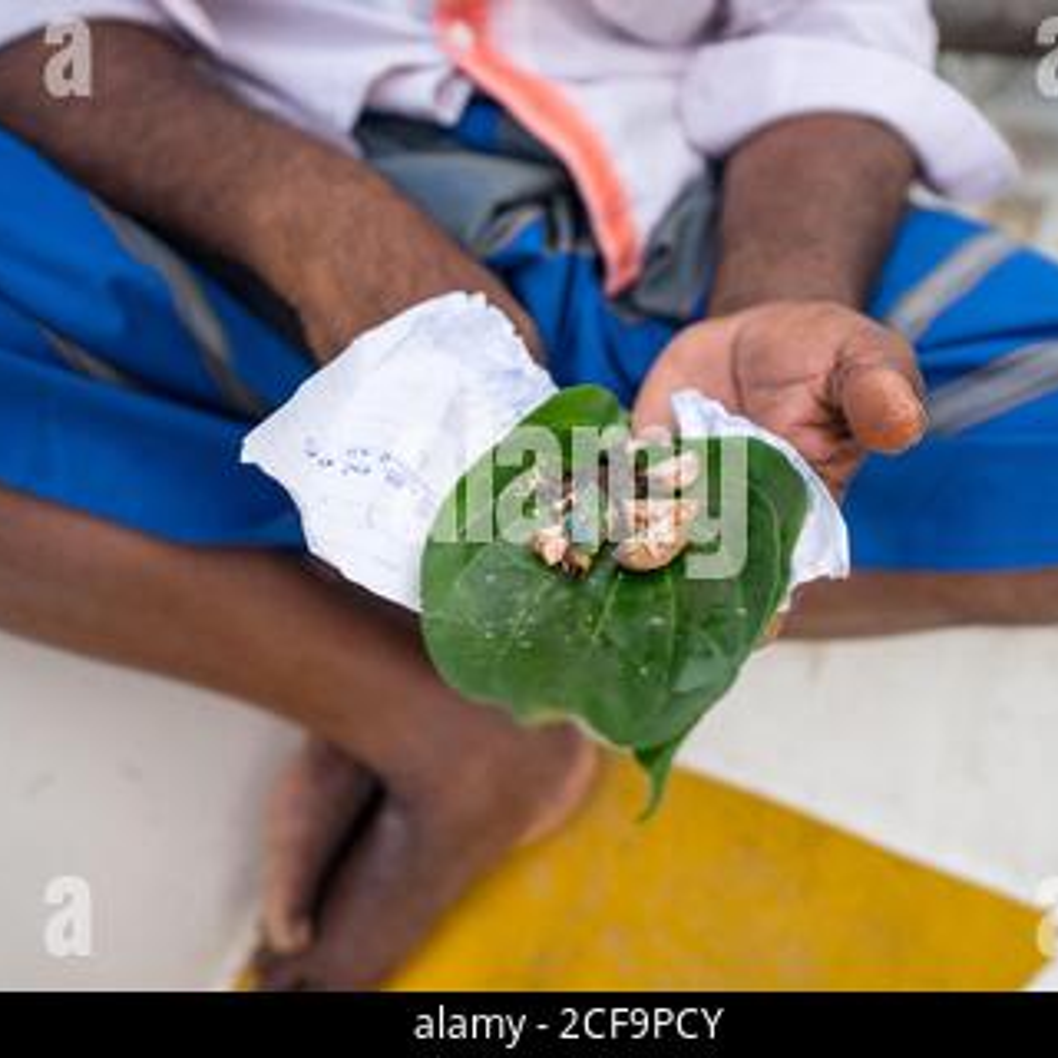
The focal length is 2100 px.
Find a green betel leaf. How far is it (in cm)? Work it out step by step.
Position in the image: (606, 606)
Edge pixels: (424, 606), (788, 563)
Size in the image = sqrt((788 - 424)**2 + (606 - 563)**2) = 367 px
Physical size ~ 11.5 cm
Distance = focal length * physical size / size in the image = 2100 * 11.5 / 367 = 65.8 cm
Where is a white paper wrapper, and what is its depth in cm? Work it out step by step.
Position in the image: (434, 434)
Edge pixels: (249, 434), (824, 487)
Size in the image = sqrt((824 - 249)**2 + (487 - 434)**2) = 577 px
Physical size ~ 18.5 cm
Distance = focal length * physical size / size in the image = 2100 * 18.5 / 577 = 67.3 cm
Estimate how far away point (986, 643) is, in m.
0.96
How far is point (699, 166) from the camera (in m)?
0.94
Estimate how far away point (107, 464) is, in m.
0.82
